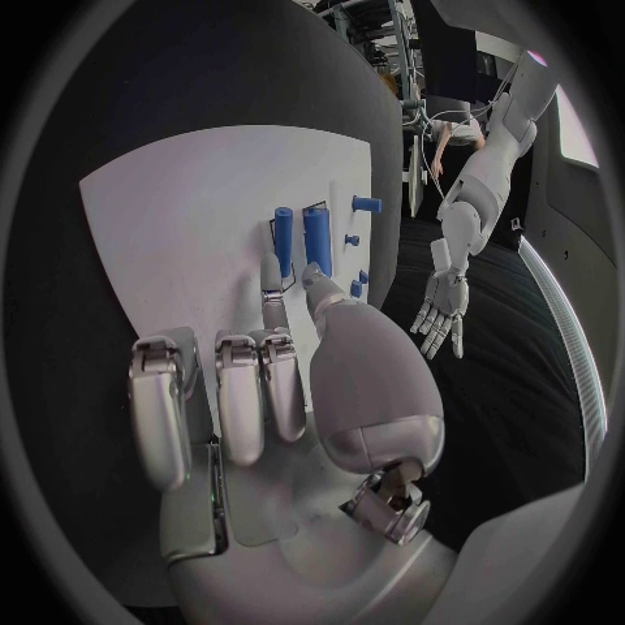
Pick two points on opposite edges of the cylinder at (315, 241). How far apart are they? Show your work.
True size ≈ 2.5 cm
Opposite edges: (304, 242), (329, 241)
Size in the image = √((329 − 304)² + (242 − 241)²) = 25 px
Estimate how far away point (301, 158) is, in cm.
15.5
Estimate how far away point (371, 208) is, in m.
0.230
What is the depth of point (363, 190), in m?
0.278
